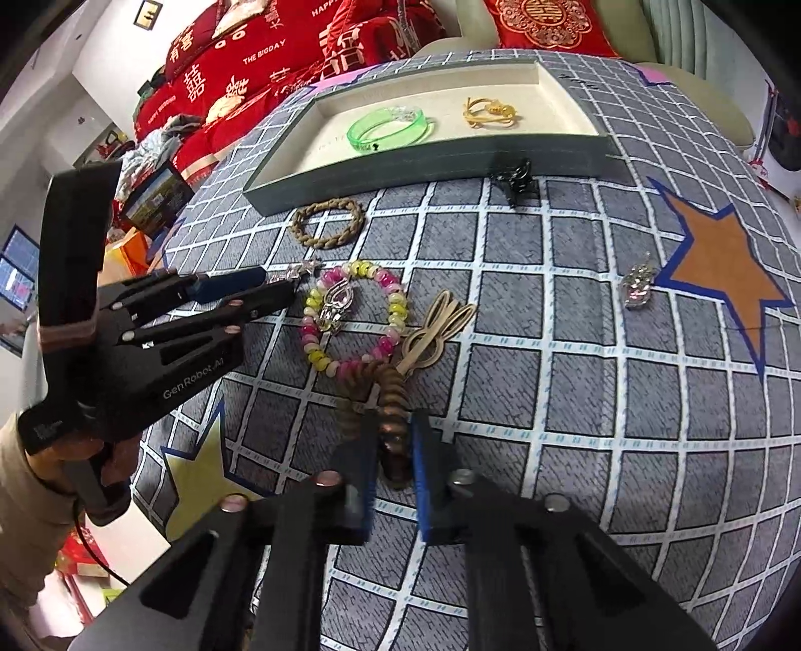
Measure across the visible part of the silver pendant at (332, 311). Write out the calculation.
True size ≈ 3.4 cm
Opposite edges: (323, 331), (348, 280)
Size in the image = sqrt((348 - 323)^2 + (331 - 280)^2) = 57 px
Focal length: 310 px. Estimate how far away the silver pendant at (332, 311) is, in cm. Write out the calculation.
Depth = focal length * true size / size in the image = 310 * 3.4 / 57 = 18.5 cm
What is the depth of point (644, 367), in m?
0.108
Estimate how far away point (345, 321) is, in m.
0.171
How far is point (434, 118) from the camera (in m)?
0.236
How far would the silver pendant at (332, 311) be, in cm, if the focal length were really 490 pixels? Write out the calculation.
Depth = focal length * true size / size in the image = 490 * 3.4 / 57 = 29.2 cm
